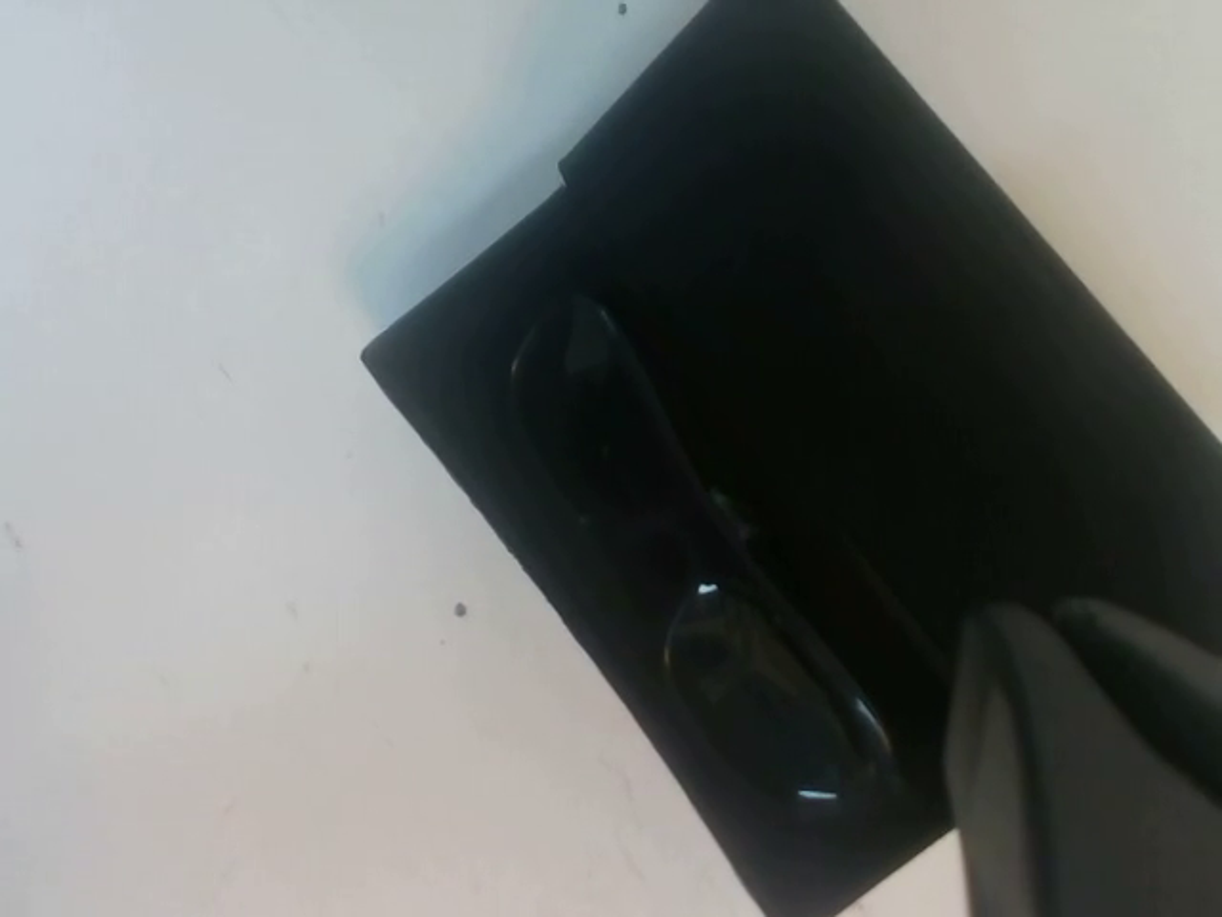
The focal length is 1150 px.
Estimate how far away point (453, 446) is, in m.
0.27
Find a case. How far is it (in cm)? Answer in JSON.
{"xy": [860, 440], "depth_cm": 24.7}
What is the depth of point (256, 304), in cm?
32.6
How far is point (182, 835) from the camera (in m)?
0.31
